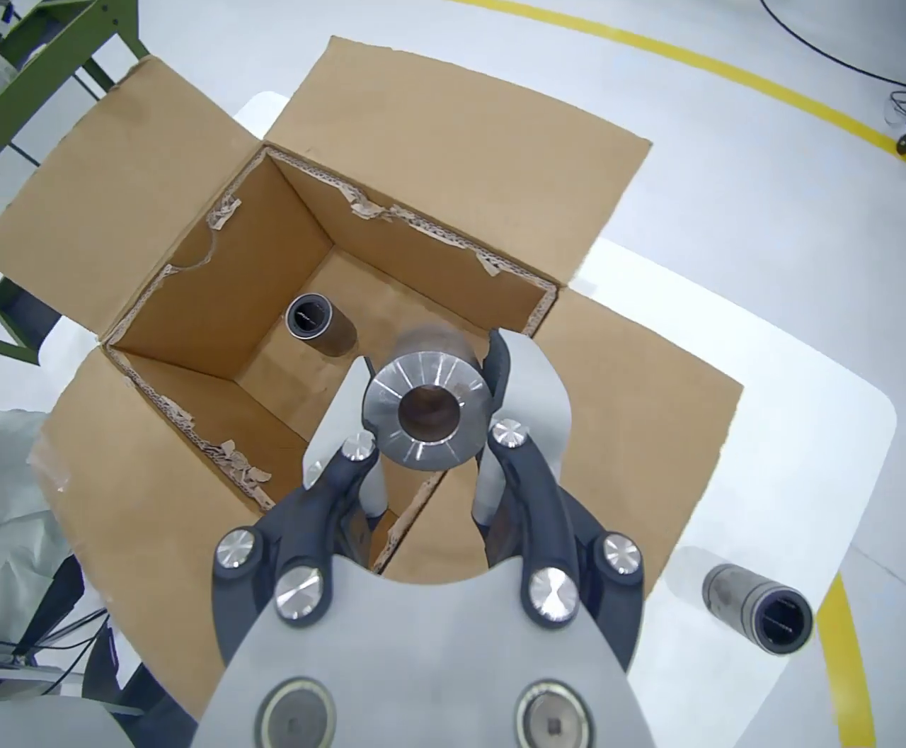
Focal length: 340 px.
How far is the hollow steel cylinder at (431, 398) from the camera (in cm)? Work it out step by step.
Actual size ≈ 3.6 cm
Edge pixels: (364, 424), (483, 379)
Size in the image = √((483 − 364)² + (424 − 379)²) = 127 px
Distance from the camera = focal length × actual size / size in the image = 340 × 3.6 / 127 = 9.6 cm
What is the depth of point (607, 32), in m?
1.369
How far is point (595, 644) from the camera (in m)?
0.052
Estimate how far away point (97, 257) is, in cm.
26.4
